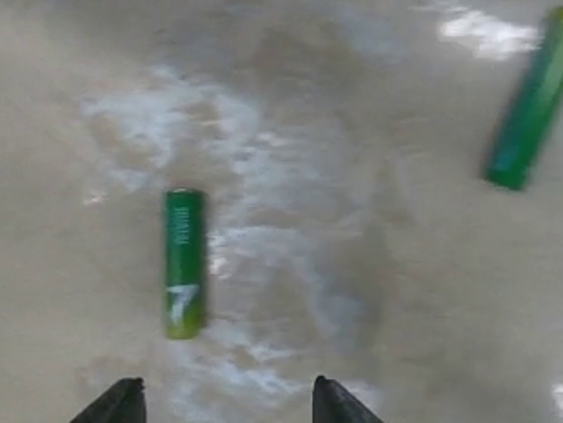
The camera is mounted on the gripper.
<question>What distance is there between the spot at pixel (164, 46) and the spot at pixel (26, 0) in cm? Format: JSON</question>
<answer>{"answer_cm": 4.5}</answer>
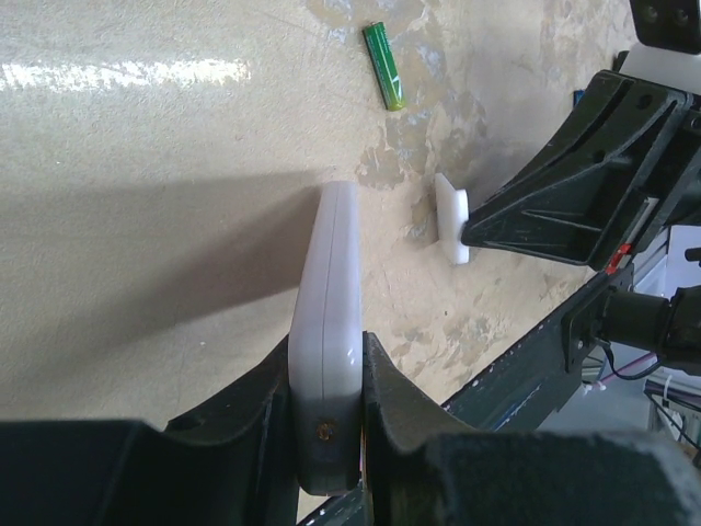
<question>What distance is there between the spot at pixel (609, 75) and the spot at pixel (77, 340) in cm? Format: JSON</question>
<answer>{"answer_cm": 28.6}</answer>
